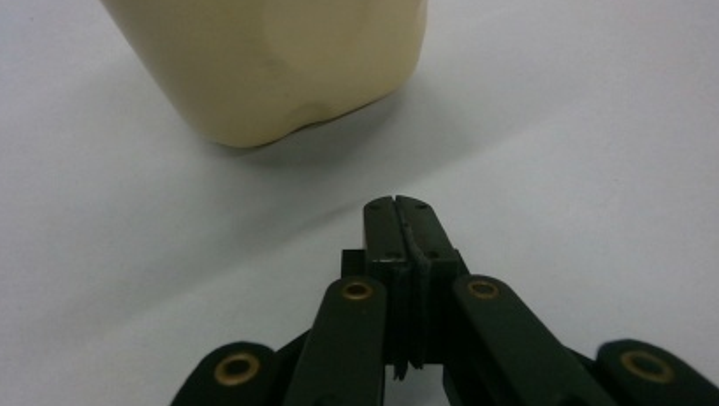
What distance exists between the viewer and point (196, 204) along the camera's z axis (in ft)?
0.40

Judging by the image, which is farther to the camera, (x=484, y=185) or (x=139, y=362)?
(x=484, y=185)

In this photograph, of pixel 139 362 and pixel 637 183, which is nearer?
pixel 139 362

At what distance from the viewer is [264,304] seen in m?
0.11

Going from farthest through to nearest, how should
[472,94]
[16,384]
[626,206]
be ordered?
[472,94] > [626,206] > [16,384]

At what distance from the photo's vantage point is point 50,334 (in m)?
0.10

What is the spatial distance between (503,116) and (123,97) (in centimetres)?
13.9

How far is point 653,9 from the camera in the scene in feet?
0.53

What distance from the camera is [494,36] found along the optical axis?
0.15 metres

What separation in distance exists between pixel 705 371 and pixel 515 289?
0.05m

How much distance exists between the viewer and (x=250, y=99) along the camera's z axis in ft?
0.33

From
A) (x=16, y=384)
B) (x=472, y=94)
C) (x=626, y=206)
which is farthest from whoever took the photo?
(x=472, y=94)

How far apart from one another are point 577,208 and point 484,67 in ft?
0.21

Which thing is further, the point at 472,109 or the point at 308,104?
the point at 472,109

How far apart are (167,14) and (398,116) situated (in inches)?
3.11

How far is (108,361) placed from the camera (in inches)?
3.91

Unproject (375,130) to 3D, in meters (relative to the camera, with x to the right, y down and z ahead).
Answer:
(0.006, -0.025, 0.133)

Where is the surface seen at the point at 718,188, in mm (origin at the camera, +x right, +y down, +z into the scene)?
(117, -5, 122)

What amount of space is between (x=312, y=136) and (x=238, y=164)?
0.087 ft

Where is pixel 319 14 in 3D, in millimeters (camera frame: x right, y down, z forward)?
(-9, -42, 85)

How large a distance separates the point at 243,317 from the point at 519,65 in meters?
0.13

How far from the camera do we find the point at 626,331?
102 millimetres

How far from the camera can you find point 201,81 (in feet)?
0.31
